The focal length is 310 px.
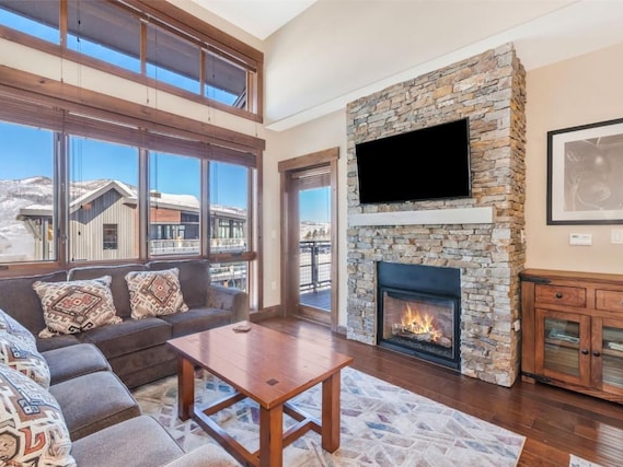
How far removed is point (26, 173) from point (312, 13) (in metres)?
3.41

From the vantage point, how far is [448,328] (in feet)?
9.85

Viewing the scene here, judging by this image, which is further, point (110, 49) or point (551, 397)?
point (110, 49)

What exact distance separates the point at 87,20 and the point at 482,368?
5000mm

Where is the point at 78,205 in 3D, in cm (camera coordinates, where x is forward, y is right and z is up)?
(307, -224, 27)

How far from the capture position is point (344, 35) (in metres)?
3.37

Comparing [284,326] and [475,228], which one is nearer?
[475,228]

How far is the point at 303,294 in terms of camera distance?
4756mm

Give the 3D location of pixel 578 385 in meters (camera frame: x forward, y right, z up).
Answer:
(2.31, 2.05, -1.17)

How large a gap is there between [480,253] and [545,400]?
119cm

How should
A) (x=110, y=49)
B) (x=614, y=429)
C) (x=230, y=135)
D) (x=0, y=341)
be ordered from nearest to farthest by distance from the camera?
(x=0, y=341) < (x=614, y=429) < (x=110, y=49) < (x=230, y=135)

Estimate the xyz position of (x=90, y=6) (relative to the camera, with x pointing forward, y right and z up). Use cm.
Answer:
(317, -220, 227)

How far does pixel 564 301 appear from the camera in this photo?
2373 mm

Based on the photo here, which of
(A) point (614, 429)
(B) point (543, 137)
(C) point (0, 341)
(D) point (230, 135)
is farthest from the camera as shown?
(D) point (230, 135)

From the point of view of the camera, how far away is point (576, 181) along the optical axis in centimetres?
259

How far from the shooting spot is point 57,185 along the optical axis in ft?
9.66

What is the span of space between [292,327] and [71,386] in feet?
9.04

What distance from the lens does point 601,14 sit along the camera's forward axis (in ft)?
6.82

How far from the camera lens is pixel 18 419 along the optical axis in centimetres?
87

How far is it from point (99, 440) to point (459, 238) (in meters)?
2.79

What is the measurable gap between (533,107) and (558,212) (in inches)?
39.2

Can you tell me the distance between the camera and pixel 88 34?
125 inches
